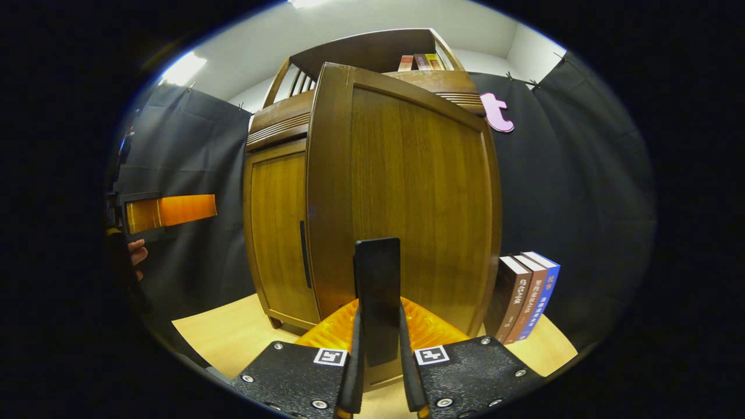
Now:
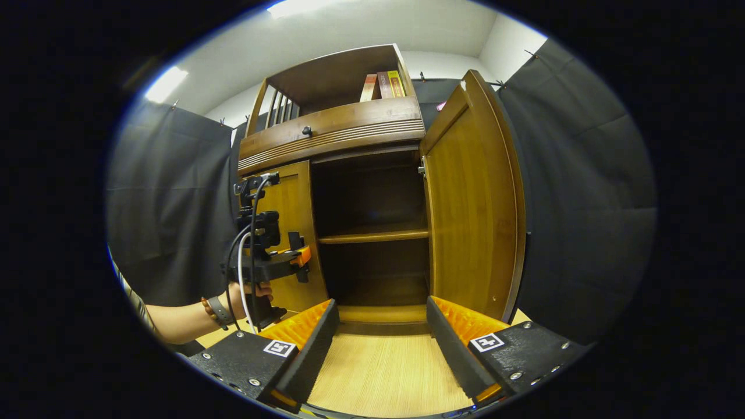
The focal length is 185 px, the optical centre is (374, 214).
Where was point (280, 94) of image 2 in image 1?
[304, 74]
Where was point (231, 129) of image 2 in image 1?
[250, 114]
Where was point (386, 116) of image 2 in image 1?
[434, 86]
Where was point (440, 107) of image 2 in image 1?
hidden
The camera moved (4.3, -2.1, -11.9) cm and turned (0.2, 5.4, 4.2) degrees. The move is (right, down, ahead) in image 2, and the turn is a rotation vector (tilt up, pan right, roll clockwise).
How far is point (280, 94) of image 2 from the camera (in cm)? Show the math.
Same point in image 1: (304, 74)
Lens distortion: too large to triangulate
Depth ≈ 67.1 cm
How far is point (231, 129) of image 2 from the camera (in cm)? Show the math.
Same point in image 1: (250, 114)
Lens distortion: too large to triangulate
Depth ≈ 109.2 cm
